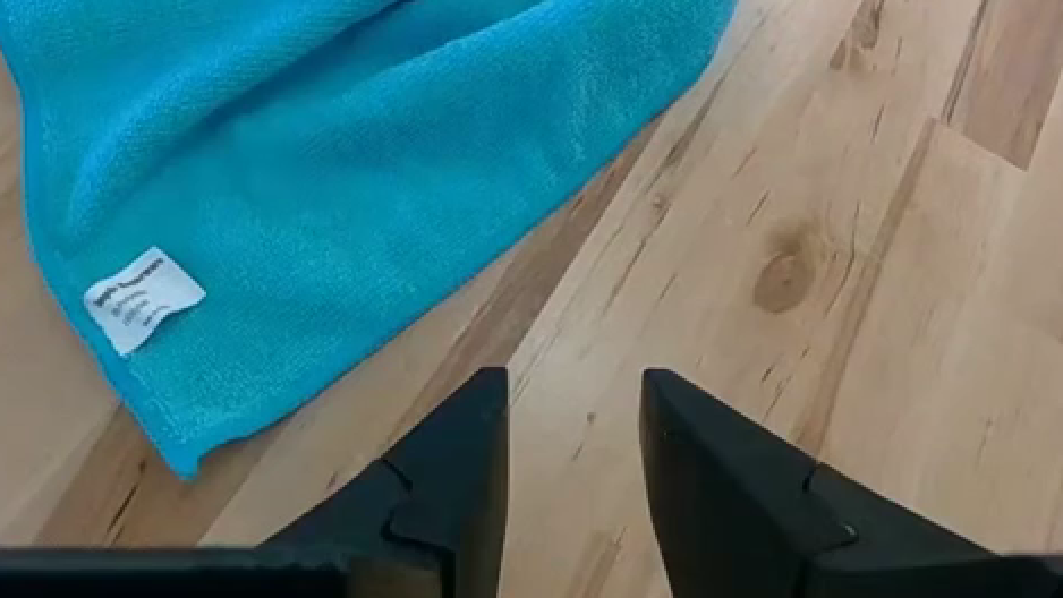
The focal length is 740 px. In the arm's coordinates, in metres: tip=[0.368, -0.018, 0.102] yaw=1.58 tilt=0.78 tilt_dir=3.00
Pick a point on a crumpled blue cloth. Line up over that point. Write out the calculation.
Crumpled blue cloth: at (356, 69)
Going straight down, the gripper lands at: (497, 503)
Gap right in the picture: about -0.052 m
Gap up in the picture: about 0.138 m
Picture right, in the arm's axes = (cos(yaw), sin(yaw)) = (cos(1.58), sin(1.58)) = (-0.009, 1.000)
Picture up, in the arm's axes = (-sin(yaw), cos(yaw)) = (-1.000, -0.009)
Move = gap right * picture right + gap up * picture up = -0.052 * (-0.009, 1.000) + 0.138 * (-1.000, -0.009) = (-0.138, -0.053) m
Goal = tip + move = (0.368, -0.018) + (-0.138, -0.053) = (0.230, -0.071) m
Distance to move = sqrt((-0.138)^2 + (-0.053)^2) = 0.148 m
Already lined up (within 0.02 m)? 0.148 >= 0.02, so no
